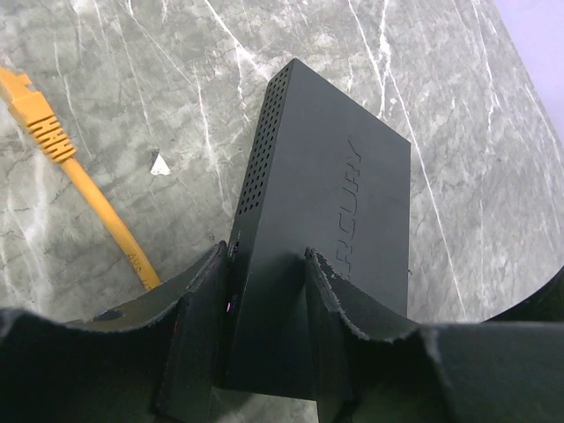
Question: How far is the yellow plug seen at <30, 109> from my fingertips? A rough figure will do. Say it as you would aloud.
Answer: ten centimetres

